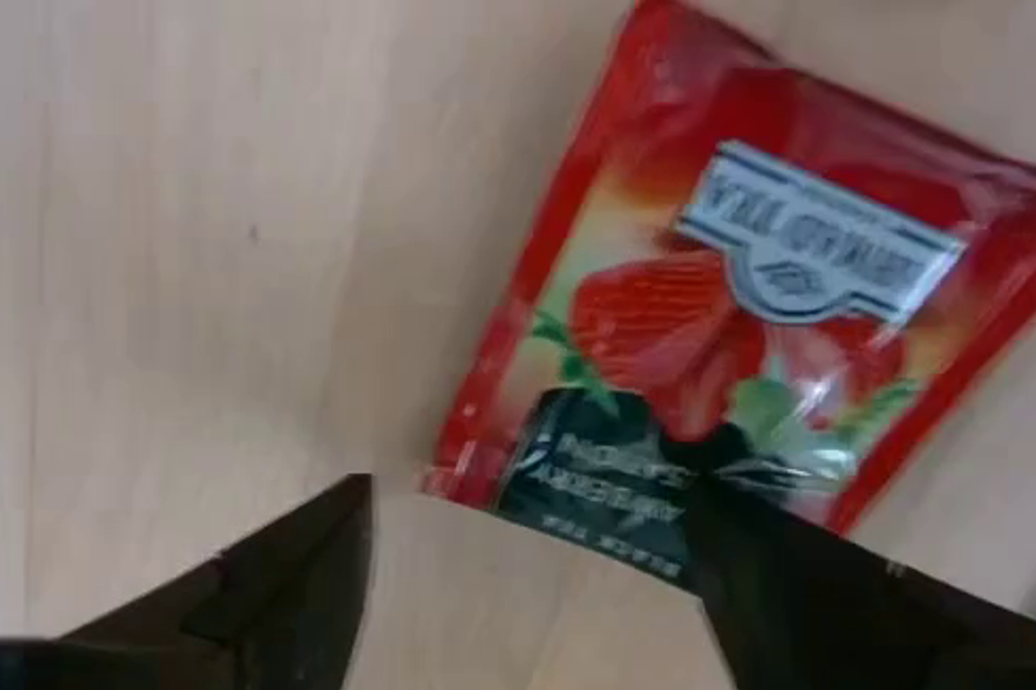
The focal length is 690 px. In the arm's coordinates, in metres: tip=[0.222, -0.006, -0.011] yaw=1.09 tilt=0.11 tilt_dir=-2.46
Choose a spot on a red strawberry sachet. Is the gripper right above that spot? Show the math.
Red strawberry sachet: at (792, 257)
Going straight down, the gripper lands at: (534, 509)
Error right in the picture ~ 0.031 m
Error up in the picture ~ 0.041 m
Picture right, in the arm's axes = (cos(yaw), sin(yaw)) = (cos(1.09), sin(1.09)) = (0.462, 0.887)
Picture up, in the arm's axes = (-sin(yaw), cos(yaw)) = (-0.887, 0.462)
Move = error right * picture right + error up * picture up = 0.031 * (0.462, 0.887) + 0.041 * (-0.887, 0.462) = (-0.022, 0.046) m
New position = tip + move = (0.222, -0.006) + (-0.022, 0.046) = (0.200, 0.040) m
Distance to move = sqrt((-0.022)**2 + 0.046**2) = 0.051 m
Lined up (within 0.02 m)? 0.051 >= 0.02, so no
